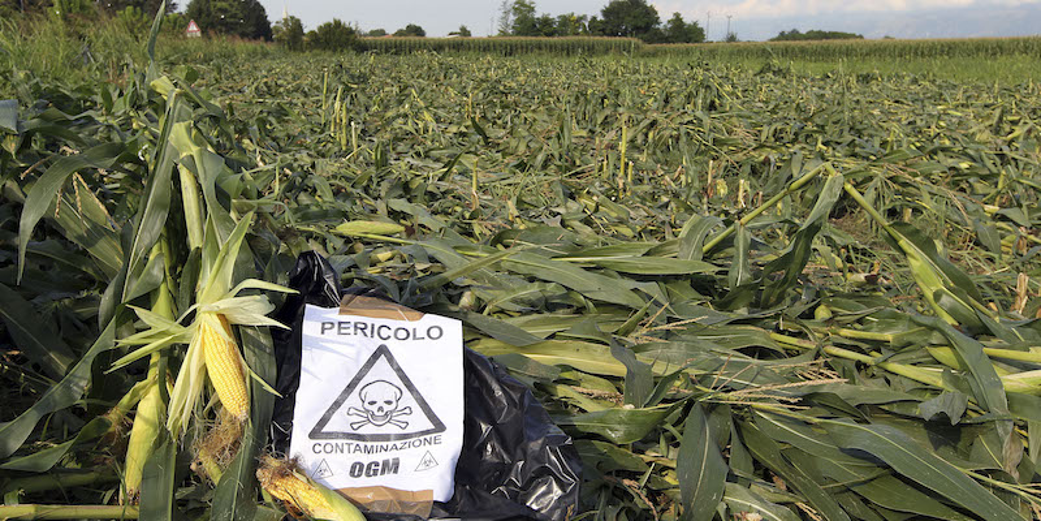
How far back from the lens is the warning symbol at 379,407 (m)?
0.998 meters
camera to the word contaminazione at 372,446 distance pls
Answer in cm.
97.8 centimeters
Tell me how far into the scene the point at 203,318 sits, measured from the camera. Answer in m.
0.885 meters
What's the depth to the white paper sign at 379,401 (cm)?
100.1 centimeters
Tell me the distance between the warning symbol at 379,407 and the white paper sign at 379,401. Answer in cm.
0.7 centimeters
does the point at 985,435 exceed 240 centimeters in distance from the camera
No
